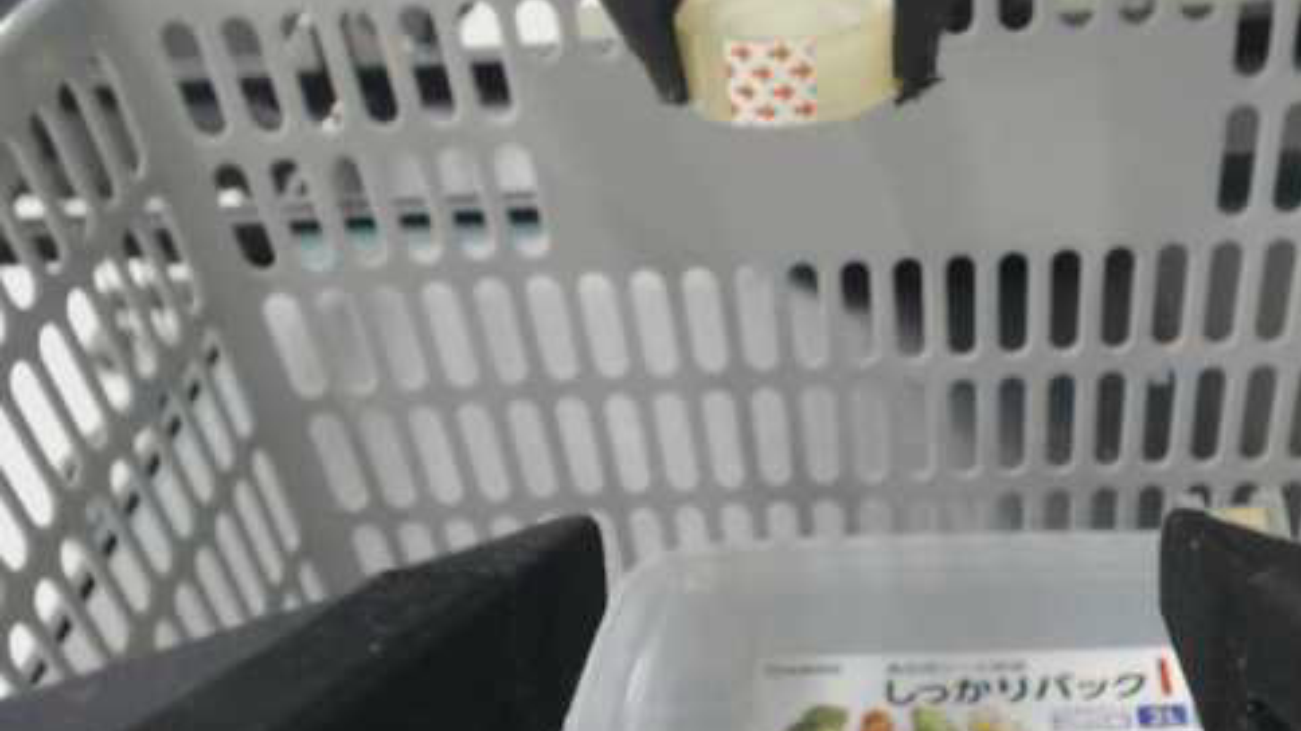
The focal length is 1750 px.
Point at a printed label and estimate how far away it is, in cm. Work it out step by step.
Pixel: (772, 73)
Edge pixels: (729, 83), (815, 83)
Size in pixels = 815 - 729 = 86 px
Physical size ≈ 1.1 cm
Distance from the camera = focal length * physical size / size in pixels = 1750 * 1.1 / 86 = 22.4 cm
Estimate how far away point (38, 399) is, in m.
0.302
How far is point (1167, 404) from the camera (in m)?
0.420
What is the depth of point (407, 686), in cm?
10.9
